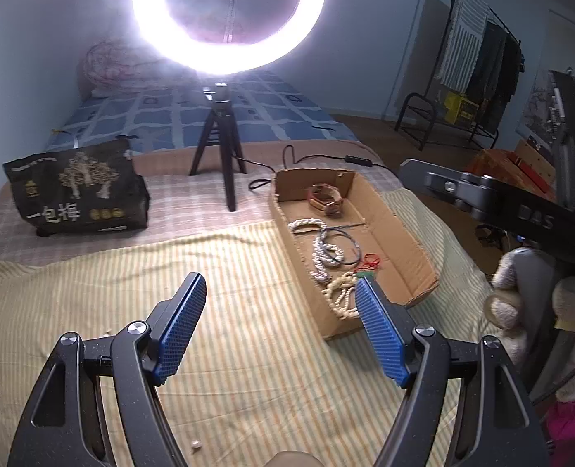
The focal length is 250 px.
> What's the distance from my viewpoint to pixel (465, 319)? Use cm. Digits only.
32.3
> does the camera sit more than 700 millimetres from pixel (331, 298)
No
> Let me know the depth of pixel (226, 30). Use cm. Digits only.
25.3
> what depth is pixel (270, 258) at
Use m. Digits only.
0.356
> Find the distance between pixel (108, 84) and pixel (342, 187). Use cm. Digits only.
101.5
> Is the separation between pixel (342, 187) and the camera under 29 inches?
Yes
